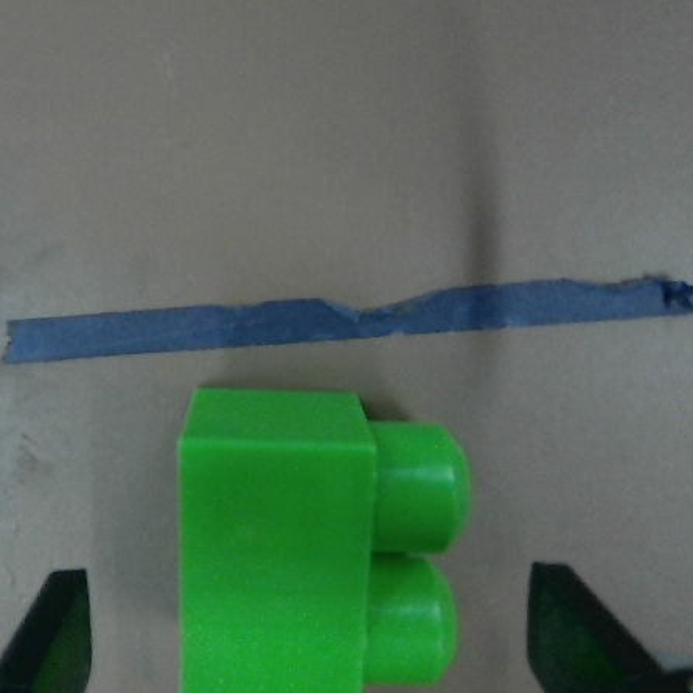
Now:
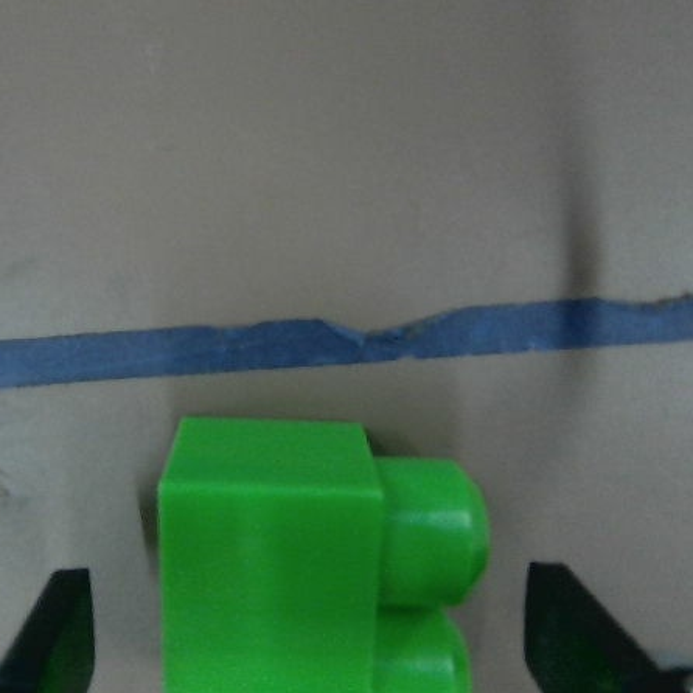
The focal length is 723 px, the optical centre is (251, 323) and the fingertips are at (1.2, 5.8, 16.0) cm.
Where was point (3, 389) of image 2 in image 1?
[32, 363]
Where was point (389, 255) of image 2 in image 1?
[381, 240]
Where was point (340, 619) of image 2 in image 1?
[338, 564]
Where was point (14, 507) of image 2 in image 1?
[41, 472]
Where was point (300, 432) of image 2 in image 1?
[302, 401]
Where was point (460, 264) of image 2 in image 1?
[444, 248]
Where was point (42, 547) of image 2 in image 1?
[66, 509]
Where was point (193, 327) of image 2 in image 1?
[205, 306]
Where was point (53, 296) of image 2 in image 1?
[78, 278]
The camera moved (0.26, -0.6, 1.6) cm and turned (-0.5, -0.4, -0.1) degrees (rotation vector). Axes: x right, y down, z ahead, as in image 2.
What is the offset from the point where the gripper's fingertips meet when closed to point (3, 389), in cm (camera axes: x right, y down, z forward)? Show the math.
Match in image 1: (32, 363)
Lens distortion: small
Without the rotation = (32, 363) rotated by (0.5, 0.4, 0.1) degrees = (38, 356)
Shift in x = 38 − 3 = 35 px
Pixels from centre = 38 − 251 = -213 px
Depth = (focal length × move right − pixels from centre × move ahead) ÷ shift = (723 × 0.26 − (-213) × 1.6) ÷ 35 = (187.98 − (-340.8)) ÷ 35 = 528.78 ÷ 35 = 15.1 cm
Right of the camera = (x − centre x) × depth ÷ focal length = (3 − 251) × 15.1 ÷ 723 = -5.2 cm
Down from the camera = (y − centre y) × depth ÷ focal length = (389 − 323) × 15.1 ÷ 723 = 1.4 cm
From the fingertips = (right, down, depth) − fingertips = (-5.2, 1.4, 15.1) − (1.2, 5.8, 16.0) = (-6.4, -4.4, -0.9) cm
Would closing now pinch that exact spot? no
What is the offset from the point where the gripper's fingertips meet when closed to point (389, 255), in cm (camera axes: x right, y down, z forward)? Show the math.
Match in image 1: (381, 240)
Lens distortion: small
Without the rotation = (381, 240) rotated by (0.5, 0.4, 0.1) degrees = (387, 234)
Shift in y = 234 − 255 = -21 px
Pixels from centre = 234 − 323 = -89 px
Depth = (focal length × move down − pixels from centre × move ahead) ÷ shift = (723 × (-0.6) − (-89) × 1.6) ÷ (-21) = (-433.8 − (-142.4)) ÷ (-21) = -291.4 ÷ (-21) = 13.9 cm
Right of the camera = (x − centre x) × depth ÷ focal length = (389 − 251) × 13.9 ÷ 723 = 2.7 cm
Down from the camera = (y − centre y) × depth ÷ focal length = (255 − 323) × 13.9 ÷ 723 = -1.3 cm
From the fingertips = (right, down, depth) − fingertips = (2.7, -1.3, 13.9) − (1.2, 5.8, 16.0) = (1.5, -7.1, -2.1) cm
Would closing now pinch that exact spot? no
